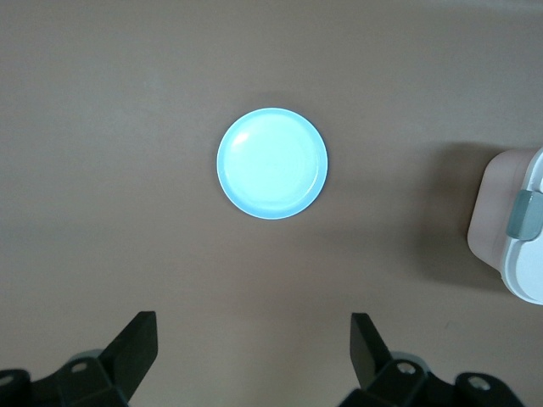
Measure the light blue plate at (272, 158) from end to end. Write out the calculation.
Physical size ≈ 18.7 cm
Opposite edges: (272, 108), (272, 219)
Size in the image = 219 - 108 = 111 px
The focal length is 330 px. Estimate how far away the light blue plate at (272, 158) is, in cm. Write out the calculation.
Distance from the camera = focal length × physical size / size in the image = 330 × 18.7 / 111 = 55.6 cm
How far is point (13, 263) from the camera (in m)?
0.602
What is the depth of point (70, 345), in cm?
63.1
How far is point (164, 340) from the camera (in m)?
0.629
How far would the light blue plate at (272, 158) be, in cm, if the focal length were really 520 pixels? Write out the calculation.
Distance from the camera = focal length × physical size / size in the image = 520 × 18.7 / 111 = 87.6 cm
